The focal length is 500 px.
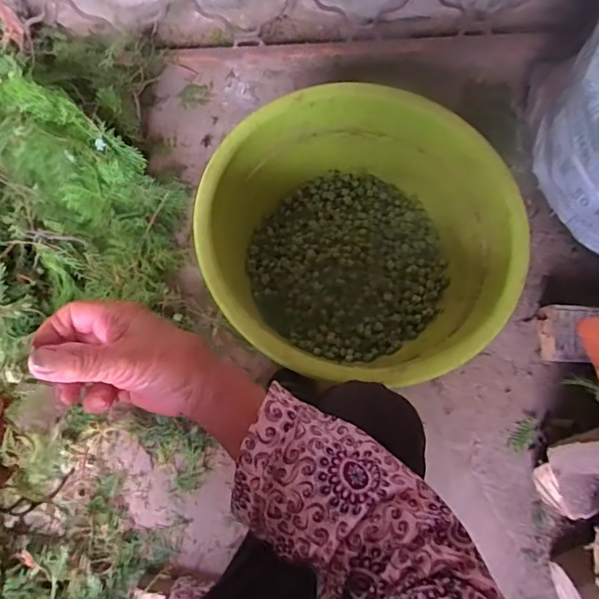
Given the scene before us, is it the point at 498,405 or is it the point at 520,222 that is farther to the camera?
the point at 498,405

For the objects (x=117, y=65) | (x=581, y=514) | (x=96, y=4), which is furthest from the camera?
(x=96, y=4)

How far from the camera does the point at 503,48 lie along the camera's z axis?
927 mm

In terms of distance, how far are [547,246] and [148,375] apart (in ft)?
2.61

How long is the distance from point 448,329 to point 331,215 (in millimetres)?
277

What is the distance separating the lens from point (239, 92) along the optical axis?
96.2cm

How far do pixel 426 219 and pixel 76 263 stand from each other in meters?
0.59

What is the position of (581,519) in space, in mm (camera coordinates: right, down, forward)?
(387, 303, 691)

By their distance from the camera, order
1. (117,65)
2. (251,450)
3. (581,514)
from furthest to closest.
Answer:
1. (117,65)
2. (581,514)
3. (251,450)

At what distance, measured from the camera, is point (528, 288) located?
85.8 cm

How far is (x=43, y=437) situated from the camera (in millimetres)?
771

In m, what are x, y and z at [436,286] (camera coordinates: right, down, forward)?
(0.225, -0.022, 0.829)

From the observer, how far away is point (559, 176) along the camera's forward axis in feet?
2.46

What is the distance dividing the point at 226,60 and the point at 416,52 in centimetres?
35.9

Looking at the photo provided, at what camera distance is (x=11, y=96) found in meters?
0.79

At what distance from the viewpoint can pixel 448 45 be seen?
3.041ft

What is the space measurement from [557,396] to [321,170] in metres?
0.53

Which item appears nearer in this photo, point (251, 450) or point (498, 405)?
point (251, 450)

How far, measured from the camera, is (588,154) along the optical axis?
2.156 ft

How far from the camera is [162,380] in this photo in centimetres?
32.1

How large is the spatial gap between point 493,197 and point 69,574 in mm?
794

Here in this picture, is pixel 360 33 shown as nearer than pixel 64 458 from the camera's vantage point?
No

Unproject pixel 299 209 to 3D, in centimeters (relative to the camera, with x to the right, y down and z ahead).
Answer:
(-0.1, -15.7, 87.1)
